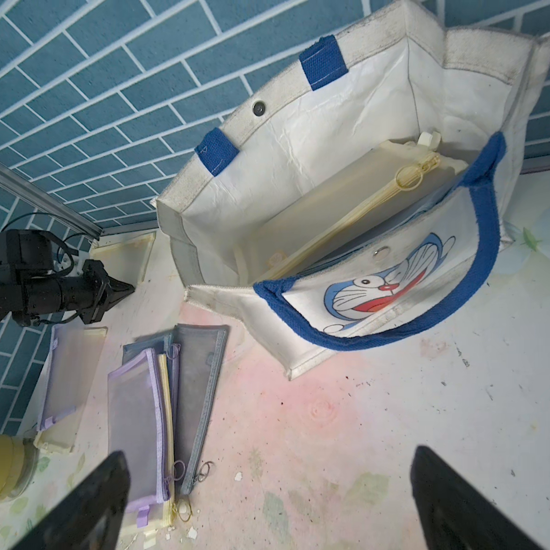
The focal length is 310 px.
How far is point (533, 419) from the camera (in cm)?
30.9
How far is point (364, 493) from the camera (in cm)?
34.9
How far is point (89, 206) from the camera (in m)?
0.748
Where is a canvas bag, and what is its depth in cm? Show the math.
Position in the image: (396, 79)
Opposite edges: (287, 68), (477, 288)
Size in the image = sqrt((477 - 287)^2 + (288 - 68)^2) = 291 px
Real size: about 27.6 cm
Distance from the camera = focal length * real size / size in the image = 310 * 27.6 / 291 = 29.4 cm
